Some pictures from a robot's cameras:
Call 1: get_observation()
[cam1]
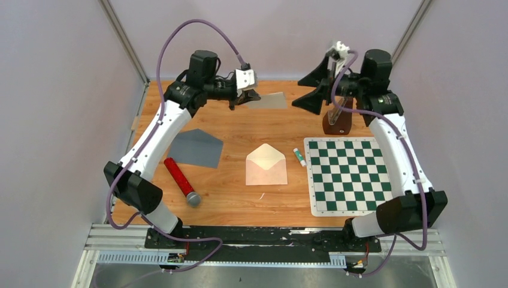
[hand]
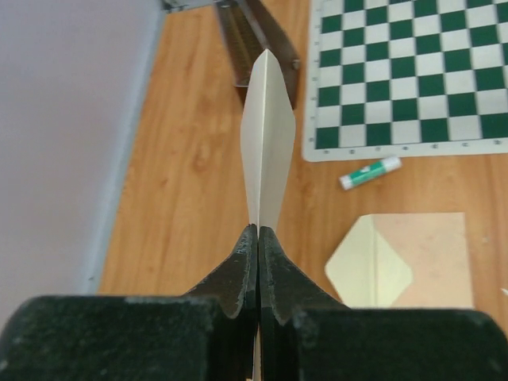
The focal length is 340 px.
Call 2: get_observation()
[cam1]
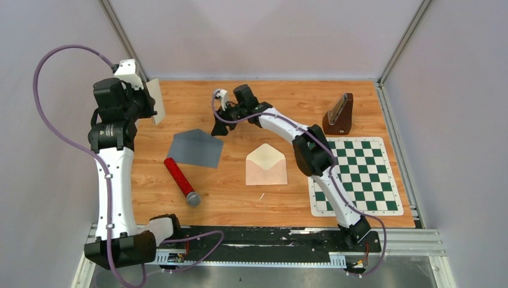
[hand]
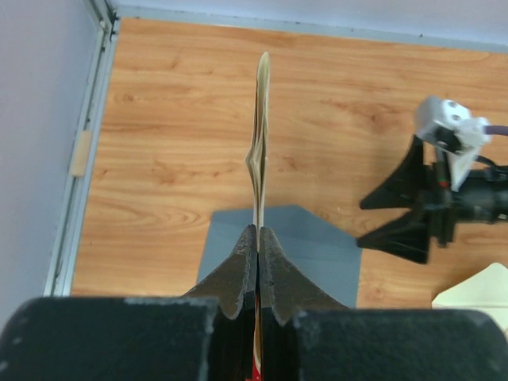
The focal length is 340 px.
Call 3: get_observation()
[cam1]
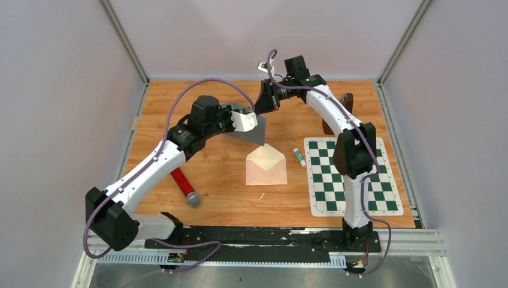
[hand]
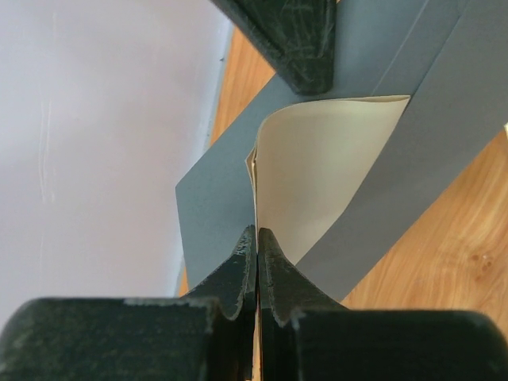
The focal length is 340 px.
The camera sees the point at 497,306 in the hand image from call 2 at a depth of 47.5 centimetres.
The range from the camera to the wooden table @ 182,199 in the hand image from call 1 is 57.8 centimetres.
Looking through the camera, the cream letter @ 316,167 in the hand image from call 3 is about 13.3 centimetres away.
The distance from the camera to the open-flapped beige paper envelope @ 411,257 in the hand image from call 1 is 42.6 centimetres.
